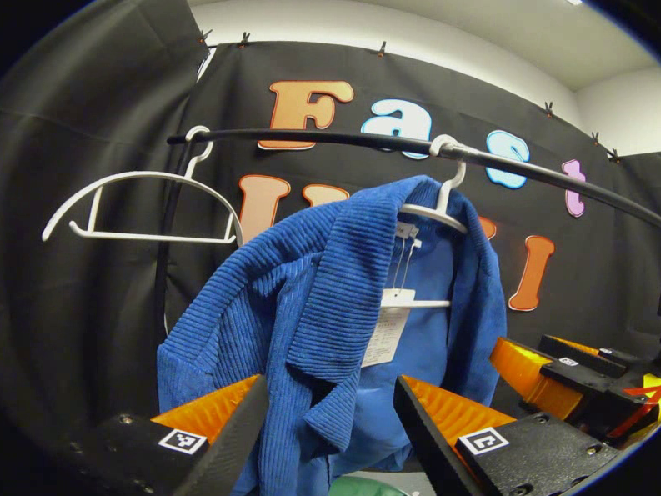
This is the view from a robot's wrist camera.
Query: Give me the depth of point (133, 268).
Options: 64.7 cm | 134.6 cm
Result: 64.7 cm
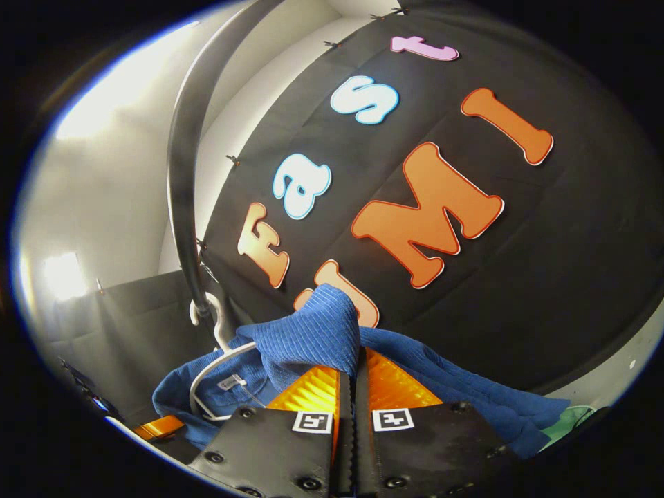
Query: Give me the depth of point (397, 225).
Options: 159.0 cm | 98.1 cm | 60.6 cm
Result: 60.6 cm
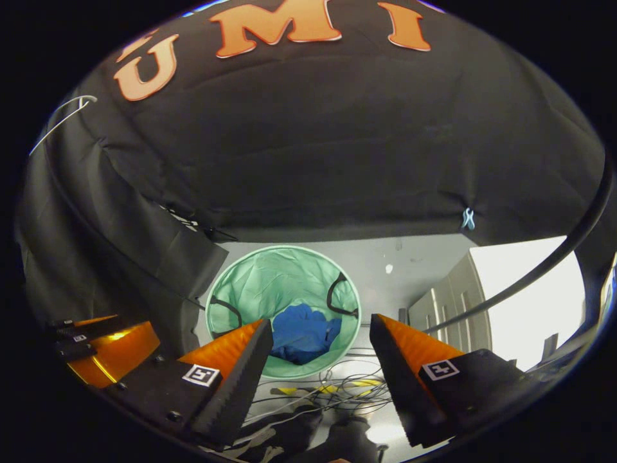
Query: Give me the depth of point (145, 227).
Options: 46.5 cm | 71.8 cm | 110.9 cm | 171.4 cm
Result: 71.8 cm
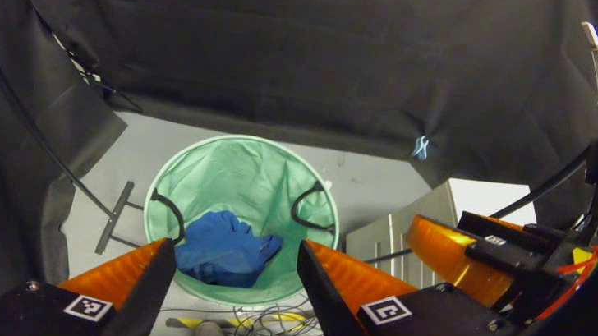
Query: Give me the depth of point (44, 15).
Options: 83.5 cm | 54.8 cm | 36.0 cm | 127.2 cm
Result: 36.0 cm
